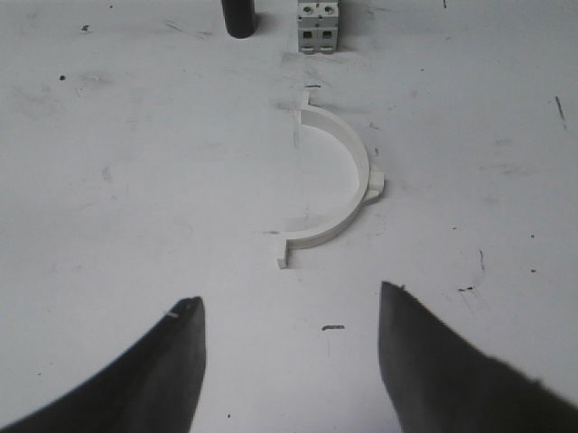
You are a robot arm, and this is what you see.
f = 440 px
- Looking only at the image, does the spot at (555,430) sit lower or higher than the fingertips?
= lower
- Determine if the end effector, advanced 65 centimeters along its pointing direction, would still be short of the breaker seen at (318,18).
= nope
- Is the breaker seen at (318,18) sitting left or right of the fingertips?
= right
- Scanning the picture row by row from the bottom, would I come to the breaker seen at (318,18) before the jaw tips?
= nope
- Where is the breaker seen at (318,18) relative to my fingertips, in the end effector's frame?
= right by 2.2 centimeters, up by 8.7 centimeters, forward by 32.1 centimeters
